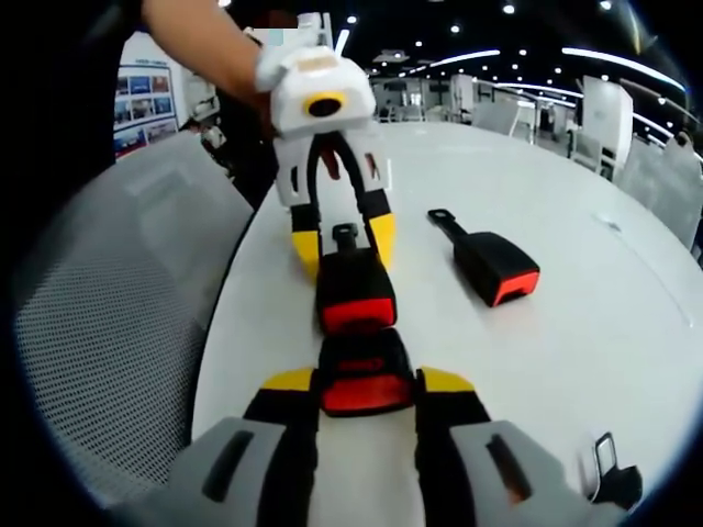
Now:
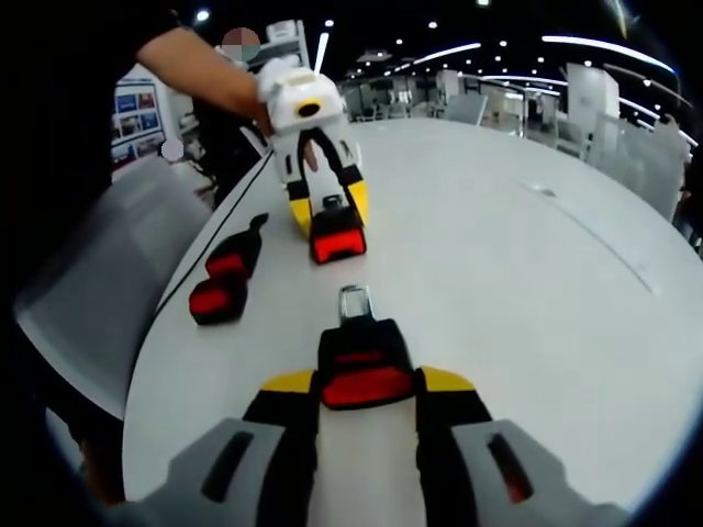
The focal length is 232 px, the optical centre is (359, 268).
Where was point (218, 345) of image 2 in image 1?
[387, 446]
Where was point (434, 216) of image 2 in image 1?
[554, 249]
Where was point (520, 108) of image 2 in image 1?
[532, 116]
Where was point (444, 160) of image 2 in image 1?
[517, 178]
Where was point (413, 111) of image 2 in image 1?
[428, 114]
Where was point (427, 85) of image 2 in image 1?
[441, 88]
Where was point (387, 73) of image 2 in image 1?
[401, 74]
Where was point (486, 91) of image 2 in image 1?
[499, 98]
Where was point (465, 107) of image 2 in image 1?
[494, 115]
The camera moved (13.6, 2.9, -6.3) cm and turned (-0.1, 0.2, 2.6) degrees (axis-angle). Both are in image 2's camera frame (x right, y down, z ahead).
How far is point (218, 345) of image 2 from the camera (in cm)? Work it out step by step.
Same point in image 1: (387, 446)
Lens distortion: too large to triangulate
Depth by eye ≈ 15.9 cm
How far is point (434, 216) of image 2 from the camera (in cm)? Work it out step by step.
Same point in image 1: (554, 249)
Lens distortion: too large to triangulate
Depth by eye ≈ 26.3 cm
